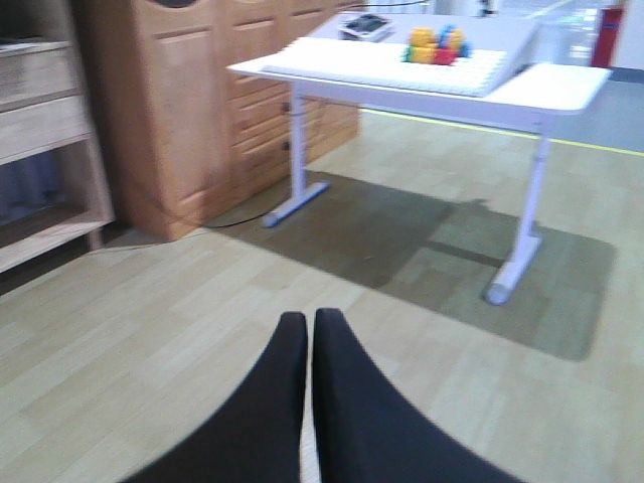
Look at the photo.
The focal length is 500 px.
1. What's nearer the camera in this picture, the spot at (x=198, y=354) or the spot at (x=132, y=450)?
spot at (x=132, y=450)
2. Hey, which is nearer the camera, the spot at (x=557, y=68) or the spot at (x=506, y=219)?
spot at (x=557, y=68)
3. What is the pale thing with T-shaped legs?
It is a table with a light top.
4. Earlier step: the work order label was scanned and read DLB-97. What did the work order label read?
DLB-97
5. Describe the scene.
A pale table stands in a room with a light floor, with a few brightly colored items on top. Brown wooden furniture is on the left, and a dark, narrow gripper-like part rises from the bottom of the view.
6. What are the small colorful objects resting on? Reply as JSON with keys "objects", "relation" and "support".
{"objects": "small colorful objects", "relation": "on", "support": "white surface on the table"}
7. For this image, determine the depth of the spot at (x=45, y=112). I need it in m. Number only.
1.59
